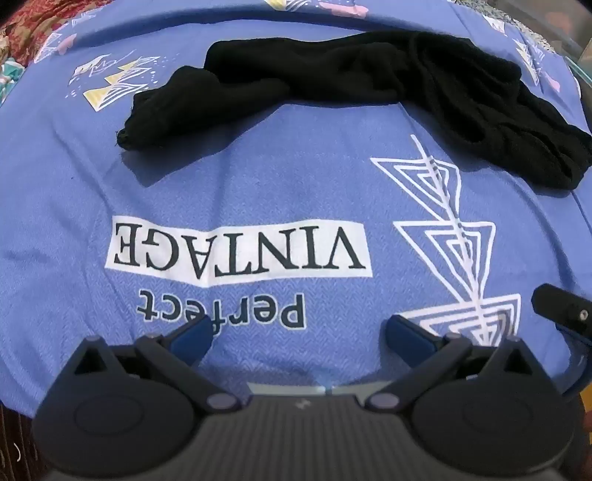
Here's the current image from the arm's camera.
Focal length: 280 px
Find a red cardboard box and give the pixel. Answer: not in view
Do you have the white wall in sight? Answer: no
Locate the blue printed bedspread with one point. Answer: (259,178)
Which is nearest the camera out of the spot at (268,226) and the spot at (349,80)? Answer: spot at (268,226)
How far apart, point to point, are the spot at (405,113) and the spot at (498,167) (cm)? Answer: 11.3
